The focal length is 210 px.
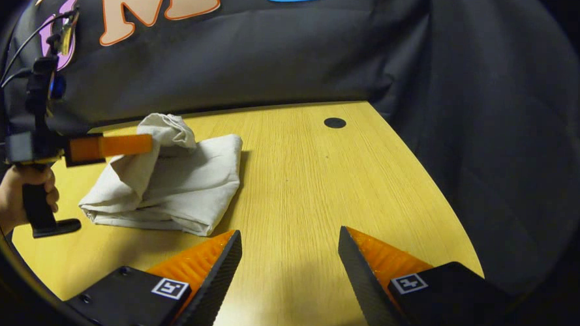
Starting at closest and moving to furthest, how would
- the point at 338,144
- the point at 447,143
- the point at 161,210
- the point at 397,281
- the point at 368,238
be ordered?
the point at 397,281
the point at 368,238
the point at 161,210
the point at 338,144
the point at 447,143

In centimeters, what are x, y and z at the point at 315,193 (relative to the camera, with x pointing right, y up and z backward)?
(4.1, -5.6, -33.4)

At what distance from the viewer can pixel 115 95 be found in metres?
0.492

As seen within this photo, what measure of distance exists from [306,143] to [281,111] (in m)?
0.202

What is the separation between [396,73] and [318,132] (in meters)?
0.363

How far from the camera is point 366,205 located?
301 millimetres

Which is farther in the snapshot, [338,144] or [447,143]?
[447,143]

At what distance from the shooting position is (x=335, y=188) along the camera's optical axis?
337 millimetres

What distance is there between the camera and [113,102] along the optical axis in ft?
1.664

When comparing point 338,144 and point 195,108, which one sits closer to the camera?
point 338,144

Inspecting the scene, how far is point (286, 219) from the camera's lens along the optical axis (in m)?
0.296

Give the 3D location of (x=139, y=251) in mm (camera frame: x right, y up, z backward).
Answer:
(-234, -167, -235)

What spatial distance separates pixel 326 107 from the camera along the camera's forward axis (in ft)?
1.977

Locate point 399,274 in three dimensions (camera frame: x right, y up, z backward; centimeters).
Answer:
(5.6, -6.7, -8.2)

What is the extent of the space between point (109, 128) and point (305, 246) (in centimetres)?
89.9

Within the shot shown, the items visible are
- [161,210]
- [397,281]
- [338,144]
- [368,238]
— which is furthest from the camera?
[338,144]

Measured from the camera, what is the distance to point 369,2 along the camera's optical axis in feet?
1.240

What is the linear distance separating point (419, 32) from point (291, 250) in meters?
0.750

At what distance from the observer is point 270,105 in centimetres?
63.8

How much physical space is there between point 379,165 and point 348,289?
261 millimetres

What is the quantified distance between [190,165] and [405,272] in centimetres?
36.8

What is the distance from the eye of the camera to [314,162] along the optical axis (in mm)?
402

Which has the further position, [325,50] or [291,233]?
[325,50]
